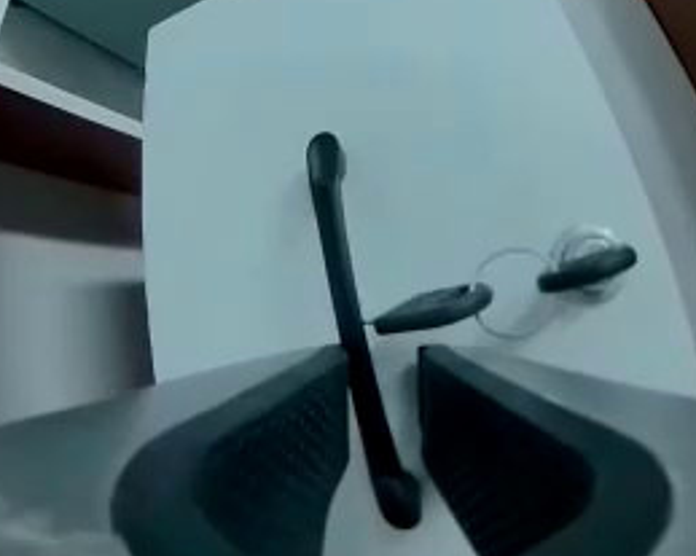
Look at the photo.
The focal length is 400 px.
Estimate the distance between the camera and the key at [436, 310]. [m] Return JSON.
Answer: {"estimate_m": 0.121}
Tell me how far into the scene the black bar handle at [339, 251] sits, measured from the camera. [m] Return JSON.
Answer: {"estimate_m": 0.120}
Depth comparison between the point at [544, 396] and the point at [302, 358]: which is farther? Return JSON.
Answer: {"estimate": "point at [302, 358]"}
